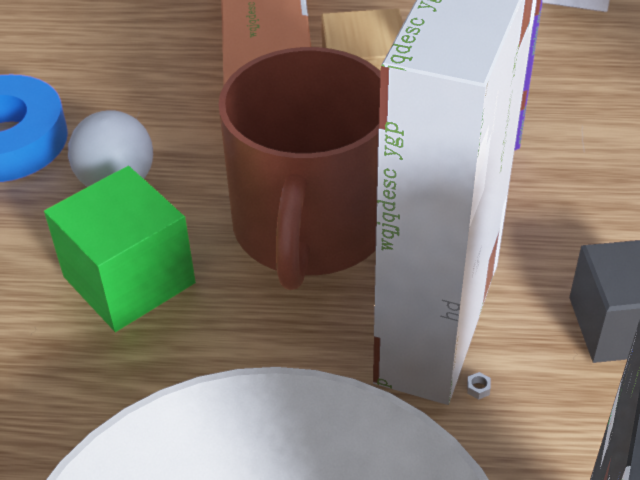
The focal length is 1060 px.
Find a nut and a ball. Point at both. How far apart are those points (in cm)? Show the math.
Nut: pixel (481, 380), depth ≈ 46.2 cm
Ball: pixel (109, 146), depth ≈ 52.1 cm
Offset across the image ≈ 20.5 cm
Depth offset = 52.1 - 46.2 = 5.9 cm
Total distance = √(offset across the image² + depth offset²) = √(20.5² + 5.9²) = 21.3 cm
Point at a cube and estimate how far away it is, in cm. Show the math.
Pixel: (122, 247)
Edge pixels: (87, 187), (159, 304)
Span in pixels = √((159 - 87)² + (304 - 187)²) = 137 px
Real span ≈ 6.4 cm
Depth = focal length · real span / span in pixels = 1060 · 6.4 / 137 = 49.5 cm
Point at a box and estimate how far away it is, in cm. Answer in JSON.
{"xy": [443, 183], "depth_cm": 36.5}
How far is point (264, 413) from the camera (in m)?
0.412
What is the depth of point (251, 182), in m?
0.477
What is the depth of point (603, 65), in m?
0.618
